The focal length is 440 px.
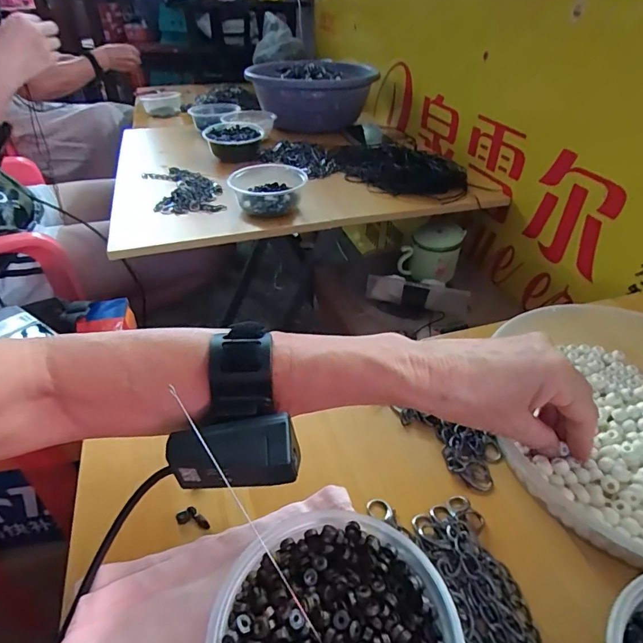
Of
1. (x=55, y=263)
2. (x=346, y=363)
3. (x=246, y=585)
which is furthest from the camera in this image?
(x=55, y=263)

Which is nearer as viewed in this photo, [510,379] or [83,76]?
[510,379]

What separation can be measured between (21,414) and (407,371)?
0.688ft

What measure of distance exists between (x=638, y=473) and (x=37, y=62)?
831 mm

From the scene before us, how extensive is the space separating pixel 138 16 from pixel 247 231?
2.02m

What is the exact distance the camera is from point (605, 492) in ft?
0.92

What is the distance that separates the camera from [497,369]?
10.17 inches

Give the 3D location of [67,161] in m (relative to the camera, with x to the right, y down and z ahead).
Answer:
(-0.760, -0.479, 1.309)

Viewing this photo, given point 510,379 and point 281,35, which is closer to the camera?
point 510,379

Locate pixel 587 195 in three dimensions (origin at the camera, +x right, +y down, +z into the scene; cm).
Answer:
(33.6, -15.9, 56.0)

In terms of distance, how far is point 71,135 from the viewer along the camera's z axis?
1259 millimetres

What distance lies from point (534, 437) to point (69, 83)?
136.4 centimetres

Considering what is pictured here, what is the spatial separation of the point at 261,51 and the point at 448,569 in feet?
4.40

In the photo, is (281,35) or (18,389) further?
(281,35)

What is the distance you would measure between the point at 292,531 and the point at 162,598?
0.09 m

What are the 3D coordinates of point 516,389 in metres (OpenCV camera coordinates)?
(0.113, 0.039, 0.259)

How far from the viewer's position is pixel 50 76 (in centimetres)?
107.2

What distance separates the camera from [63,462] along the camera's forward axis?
431 millimetres

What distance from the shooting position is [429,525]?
28.2cm

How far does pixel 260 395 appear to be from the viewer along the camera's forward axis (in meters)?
0.26

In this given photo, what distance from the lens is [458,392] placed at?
9.99 inches

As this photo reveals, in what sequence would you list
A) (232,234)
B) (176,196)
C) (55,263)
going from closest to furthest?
(232,234)
(176,196)
(55,263)

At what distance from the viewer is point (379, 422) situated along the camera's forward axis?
352 mm
